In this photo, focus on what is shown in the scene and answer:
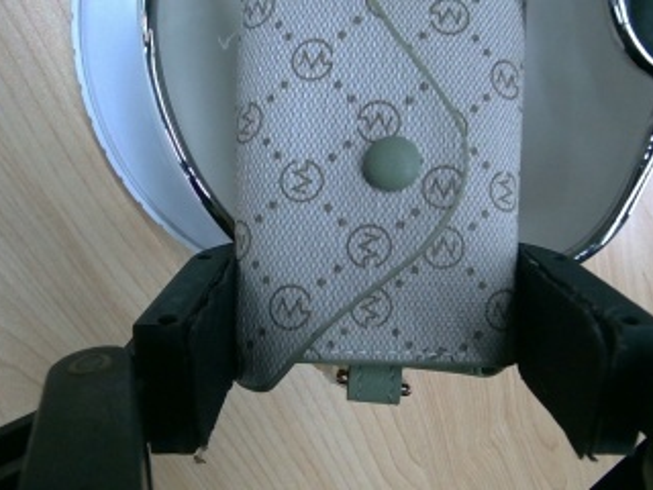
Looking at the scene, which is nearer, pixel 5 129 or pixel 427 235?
pixel 427 235

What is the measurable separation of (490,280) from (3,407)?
174mm

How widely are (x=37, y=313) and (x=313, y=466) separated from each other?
142mm

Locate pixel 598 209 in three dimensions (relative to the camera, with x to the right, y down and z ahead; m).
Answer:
(0.072, -0.009, 0.114)

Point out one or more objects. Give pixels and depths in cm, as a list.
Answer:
- grey pouch (380, 184): 8.1 cm

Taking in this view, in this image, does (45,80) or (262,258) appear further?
(45,80)

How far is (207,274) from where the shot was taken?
8.1 cm

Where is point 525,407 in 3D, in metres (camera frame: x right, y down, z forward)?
(0.125, 0.102, 0.274)

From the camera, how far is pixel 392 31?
0.082 meters

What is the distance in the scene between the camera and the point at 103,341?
17.0cm

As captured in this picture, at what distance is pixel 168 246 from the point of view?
0.172m

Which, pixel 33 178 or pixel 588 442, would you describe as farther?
pixel 33 178

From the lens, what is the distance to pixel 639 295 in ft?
0.972

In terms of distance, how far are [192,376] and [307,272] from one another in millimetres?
27

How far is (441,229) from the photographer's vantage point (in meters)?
0.083

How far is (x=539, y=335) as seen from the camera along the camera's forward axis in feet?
0.265

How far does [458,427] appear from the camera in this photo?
0.833ft
